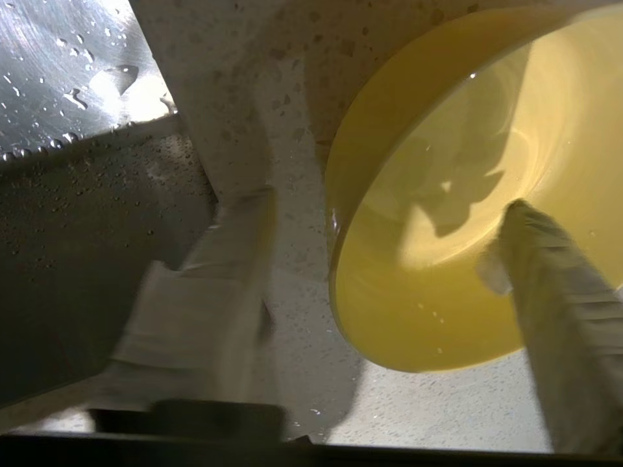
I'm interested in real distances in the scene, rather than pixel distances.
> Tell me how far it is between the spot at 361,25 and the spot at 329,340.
Approximately 14.1 cm.
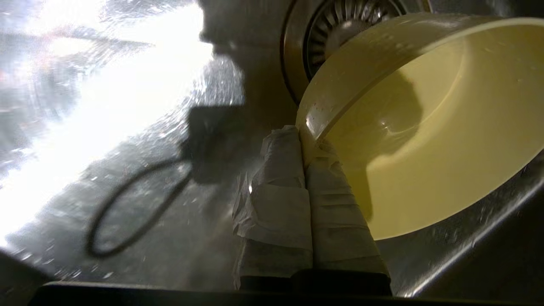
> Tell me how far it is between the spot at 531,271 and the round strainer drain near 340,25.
Approximately 27.4 cm.
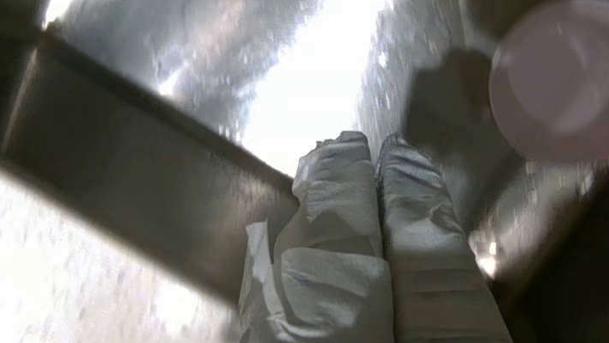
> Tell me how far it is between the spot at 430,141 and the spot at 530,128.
Approximately 7.7 cm.
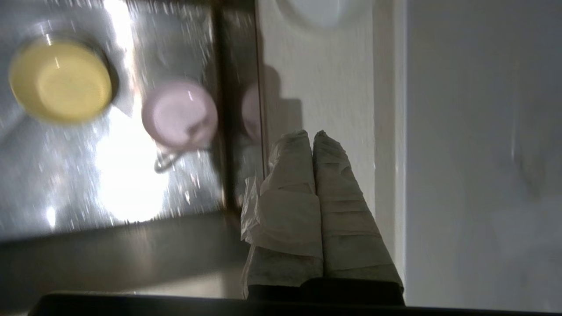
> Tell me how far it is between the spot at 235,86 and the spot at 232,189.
Approximately 19.1 cm.
